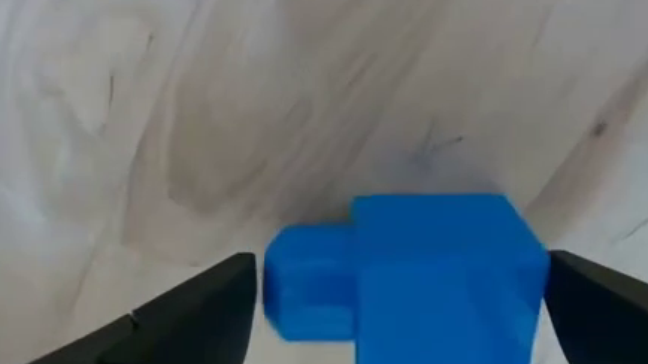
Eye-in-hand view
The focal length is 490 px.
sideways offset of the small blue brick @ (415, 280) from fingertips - Right: 0.003 m.
